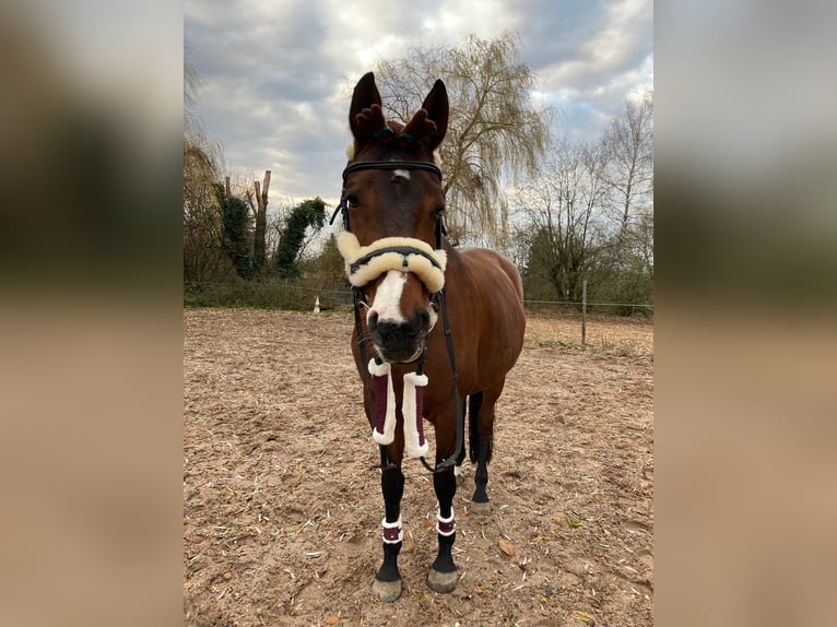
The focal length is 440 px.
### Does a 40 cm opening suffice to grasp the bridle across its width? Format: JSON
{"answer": true}

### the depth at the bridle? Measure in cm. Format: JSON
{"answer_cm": 156}

